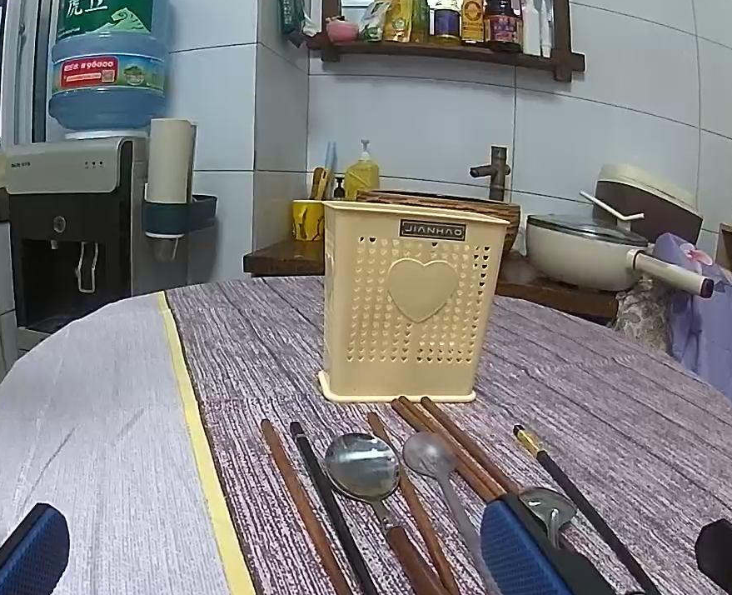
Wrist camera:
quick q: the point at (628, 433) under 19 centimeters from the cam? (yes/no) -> no
